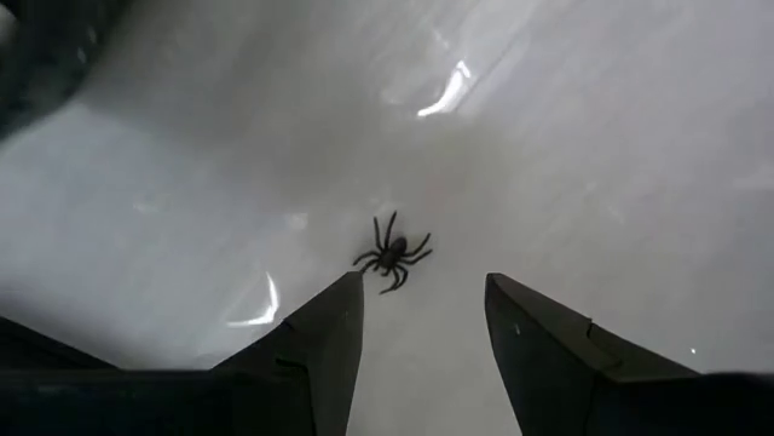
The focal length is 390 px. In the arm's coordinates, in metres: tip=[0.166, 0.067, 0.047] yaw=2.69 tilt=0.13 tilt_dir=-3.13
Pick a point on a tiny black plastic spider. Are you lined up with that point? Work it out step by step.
Tiny black plastic spider: pixel (393, 256)
Going straight down, the gripper lands at: (400, 231)
Error right in the picture ≈ -0.002 m
Error up in the picture ≈ -0.011 m
Picture right, in the arm's axes = (cos(yaw), sin(yaw)) = (cos(2.69), sin(2.69)) = (-0.900, 0.436)
Picture up, in the arm's axes = (-sin(yaw), cos(yaw)) = (-0.436, -0.900)
Move = error right × picture right + error up × picture up = -0.002 × (-0.900, 0.436) + (-0.011) × (-0.436, -0.900) = (0.007, 0.009) m
Goal = tip + move = (0.166, 0.067) + (0.007, 0.009) = (0.173, 0.076) m
Distance to move = √(0.007² + 0.009²) = 0.011 m
Lined up (within 0.02 m)? 0.011 < 0.02, so yes
